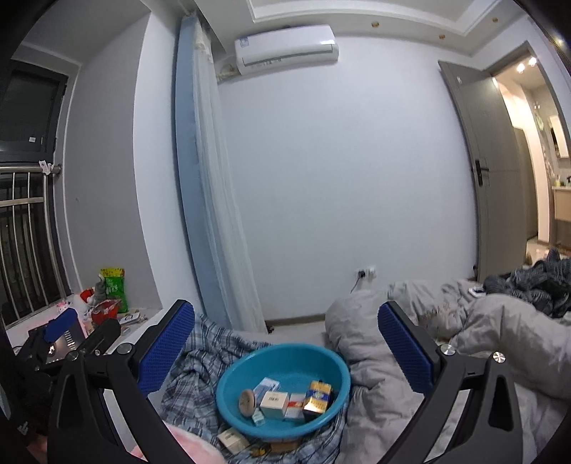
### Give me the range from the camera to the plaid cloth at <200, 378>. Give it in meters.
Roughly 0.542 meters.

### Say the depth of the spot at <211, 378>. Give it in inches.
Roughly 21.5 inches.

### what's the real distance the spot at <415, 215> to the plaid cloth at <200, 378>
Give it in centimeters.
Roughly 171.4 centimeters.

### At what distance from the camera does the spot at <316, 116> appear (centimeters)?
Roughly 146.2 centimeters.

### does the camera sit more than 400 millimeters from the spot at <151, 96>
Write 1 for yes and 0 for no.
1

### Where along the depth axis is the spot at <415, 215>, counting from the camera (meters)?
Roughly 1.496 meters.

